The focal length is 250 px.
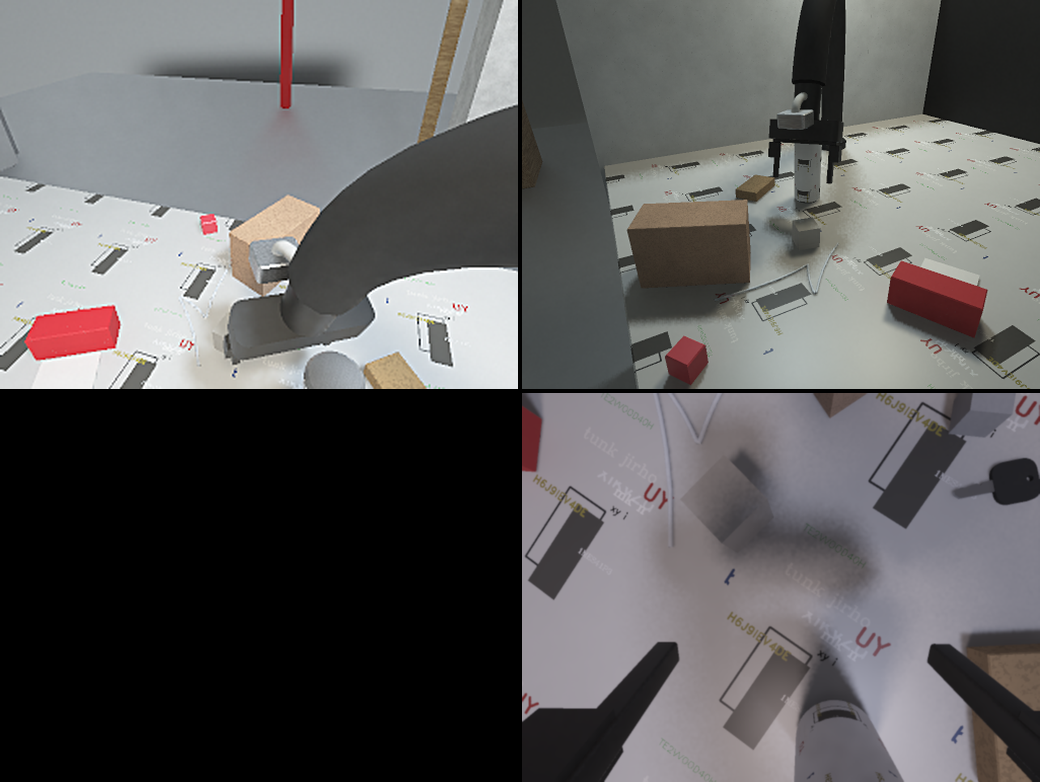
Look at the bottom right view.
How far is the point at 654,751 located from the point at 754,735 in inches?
2.93

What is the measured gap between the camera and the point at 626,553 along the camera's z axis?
18.6 centimetres

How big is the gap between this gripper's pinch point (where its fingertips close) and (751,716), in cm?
10.4

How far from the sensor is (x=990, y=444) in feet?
0.548

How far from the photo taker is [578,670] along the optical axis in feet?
0.614

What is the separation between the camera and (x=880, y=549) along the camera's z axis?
0.171 metres

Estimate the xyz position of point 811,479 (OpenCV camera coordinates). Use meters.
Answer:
(0.021, -0.075, 0.176)

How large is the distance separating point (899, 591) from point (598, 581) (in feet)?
0.710

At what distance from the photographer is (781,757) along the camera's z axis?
0.571ft

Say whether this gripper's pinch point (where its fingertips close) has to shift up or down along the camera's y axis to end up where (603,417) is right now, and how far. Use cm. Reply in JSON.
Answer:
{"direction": "up", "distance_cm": 15.3}

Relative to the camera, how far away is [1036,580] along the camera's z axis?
6.41 inches

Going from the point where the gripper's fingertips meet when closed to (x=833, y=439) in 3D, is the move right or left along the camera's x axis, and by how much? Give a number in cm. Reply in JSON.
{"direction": "right", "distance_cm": 2.7}

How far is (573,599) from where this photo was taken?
18.9 cm

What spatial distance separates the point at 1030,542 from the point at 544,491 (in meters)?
0.346

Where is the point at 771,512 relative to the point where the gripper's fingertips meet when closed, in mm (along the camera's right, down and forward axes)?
(-16, -75, 64)

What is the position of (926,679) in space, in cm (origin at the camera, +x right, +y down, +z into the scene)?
(9.6, 6.1, 16.7)

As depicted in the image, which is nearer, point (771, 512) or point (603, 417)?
point (771, 512)

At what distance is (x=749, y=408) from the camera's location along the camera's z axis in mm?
181

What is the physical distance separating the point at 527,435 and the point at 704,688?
0.735ft

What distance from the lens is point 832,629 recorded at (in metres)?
0.173

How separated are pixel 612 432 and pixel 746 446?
10.3 cm

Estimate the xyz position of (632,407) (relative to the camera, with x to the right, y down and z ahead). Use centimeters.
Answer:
(-11.1, -13.4, 18.8)

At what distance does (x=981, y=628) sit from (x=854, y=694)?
0.093 metres
